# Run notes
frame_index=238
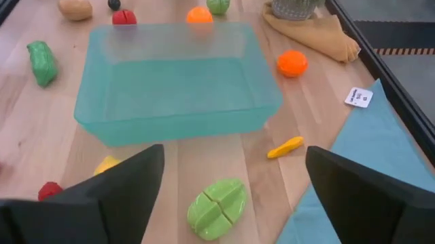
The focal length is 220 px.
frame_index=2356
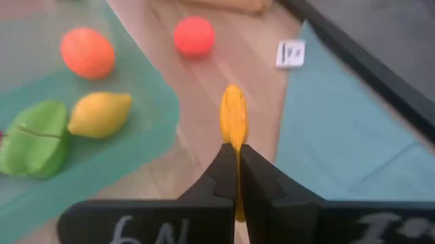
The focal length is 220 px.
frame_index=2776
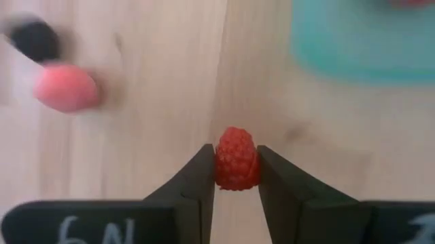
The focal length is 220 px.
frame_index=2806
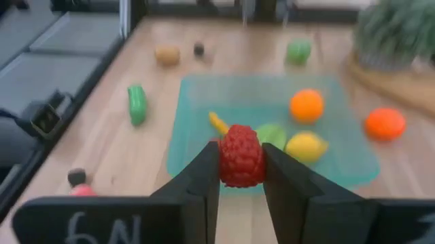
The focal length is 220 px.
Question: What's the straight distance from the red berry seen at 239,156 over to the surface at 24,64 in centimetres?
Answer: 261.0 centimetres

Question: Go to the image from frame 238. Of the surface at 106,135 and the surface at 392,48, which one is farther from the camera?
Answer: The surface at 392,48

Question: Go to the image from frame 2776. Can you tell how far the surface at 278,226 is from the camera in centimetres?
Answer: 8.0 centimetres

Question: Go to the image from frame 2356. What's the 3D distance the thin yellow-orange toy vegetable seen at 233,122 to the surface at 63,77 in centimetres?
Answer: 25.6 centimetres

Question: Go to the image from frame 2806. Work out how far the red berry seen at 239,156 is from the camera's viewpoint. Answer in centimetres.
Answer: 9.5 centimetres

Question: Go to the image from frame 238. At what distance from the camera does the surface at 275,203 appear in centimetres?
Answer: 27.6 centimetres

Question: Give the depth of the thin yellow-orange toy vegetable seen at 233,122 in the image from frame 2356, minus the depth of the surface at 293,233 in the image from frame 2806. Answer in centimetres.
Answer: 3.9 centimetres

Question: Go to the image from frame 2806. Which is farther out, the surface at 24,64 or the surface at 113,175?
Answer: The surface at 24,64

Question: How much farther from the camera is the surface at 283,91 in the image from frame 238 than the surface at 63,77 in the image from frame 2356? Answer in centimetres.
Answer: 12.9 centimetres

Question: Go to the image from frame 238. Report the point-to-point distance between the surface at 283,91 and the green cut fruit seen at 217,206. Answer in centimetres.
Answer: 24.5 centimetres

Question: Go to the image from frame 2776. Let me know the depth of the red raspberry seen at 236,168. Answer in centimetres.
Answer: 9.2 centimetres

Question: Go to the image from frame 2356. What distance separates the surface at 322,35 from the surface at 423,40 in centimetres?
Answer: 16.6 centimetres

